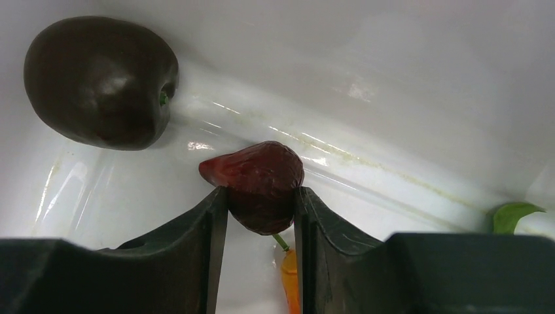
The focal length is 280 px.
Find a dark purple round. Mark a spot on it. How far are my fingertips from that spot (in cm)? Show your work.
Where the fingertips would meet: at (262, 192), depth ≈ 14.9 cm
Dark purple round: at (101, 81), depth ≈ 11.5 cm
Forward = object depth - fingertip depth = 11.5 - 14.9 = -3.4 cm
Right of the fingertips ≈ -6.3 cm
Down from the fingertips ≈ -4.9 cm
Distance = √(forward² + right² + down²) = √((-3.4)² + (-6.3)² + (-4.9)²) = 8.7 cm
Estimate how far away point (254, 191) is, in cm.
13.4
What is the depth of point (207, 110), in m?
0.172
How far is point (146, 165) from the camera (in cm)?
16.9
